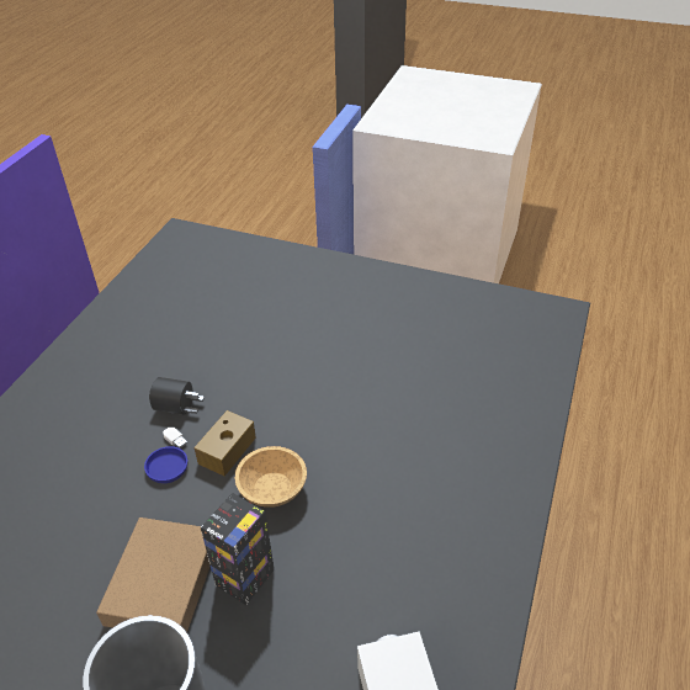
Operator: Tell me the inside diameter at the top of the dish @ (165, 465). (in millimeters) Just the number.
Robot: 49
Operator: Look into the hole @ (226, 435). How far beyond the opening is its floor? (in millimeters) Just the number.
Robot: 9
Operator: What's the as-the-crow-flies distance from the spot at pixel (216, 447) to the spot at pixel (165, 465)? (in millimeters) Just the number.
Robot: 73
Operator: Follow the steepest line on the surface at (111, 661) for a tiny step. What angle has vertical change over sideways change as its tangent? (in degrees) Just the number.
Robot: 89
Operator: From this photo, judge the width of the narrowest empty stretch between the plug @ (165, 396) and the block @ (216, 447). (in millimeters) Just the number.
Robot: 46
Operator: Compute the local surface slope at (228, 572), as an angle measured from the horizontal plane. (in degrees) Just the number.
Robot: 90
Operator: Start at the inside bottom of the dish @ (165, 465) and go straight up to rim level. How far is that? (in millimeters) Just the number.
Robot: 8
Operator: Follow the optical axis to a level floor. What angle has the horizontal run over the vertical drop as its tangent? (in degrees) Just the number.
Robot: 47
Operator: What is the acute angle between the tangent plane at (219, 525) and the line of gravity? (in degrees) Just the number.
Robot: 90
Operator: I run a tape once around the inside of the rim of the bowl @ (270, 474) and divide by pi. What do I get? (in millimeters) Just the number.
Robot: 75
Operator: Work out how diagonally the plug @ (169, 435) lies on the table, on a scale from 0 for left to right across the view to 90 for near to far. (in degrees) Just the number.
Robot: 44
